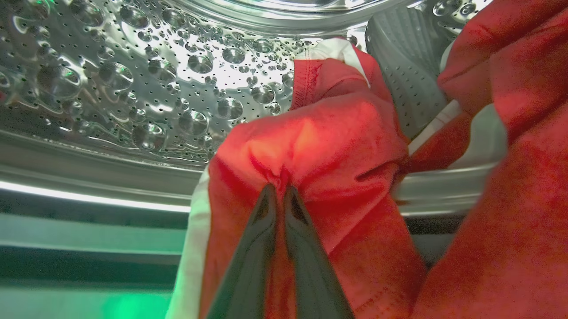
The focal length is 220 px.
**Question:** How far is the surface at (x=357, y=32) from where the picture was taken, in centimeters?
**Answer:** Close to 26.8 cm.

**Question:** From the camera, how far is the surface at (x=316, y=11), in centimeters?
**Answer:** Approximately 28.0 cm.

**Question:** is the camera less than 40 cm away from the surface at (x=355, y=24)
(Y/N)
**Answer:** Y

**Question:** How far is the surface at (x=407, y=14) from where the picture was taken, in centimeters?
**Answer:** About 21.4 cm from the camera.

